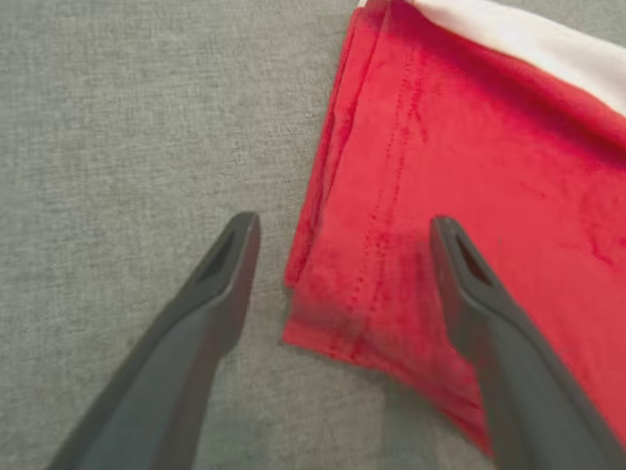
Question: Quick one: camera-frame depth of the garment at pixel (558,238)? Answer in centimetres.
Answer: About 12.7 cm

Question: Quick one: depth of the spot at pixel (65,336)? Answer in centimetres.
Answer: About 10.5 cm

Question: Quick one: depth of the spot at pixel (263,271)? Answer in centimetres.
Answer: About 11.8 cm

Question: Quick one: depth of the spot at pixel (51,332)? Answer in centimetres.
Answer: About 10.5 cm

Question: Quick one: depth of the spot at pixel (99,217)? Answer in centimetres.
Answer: About 11.6 cm

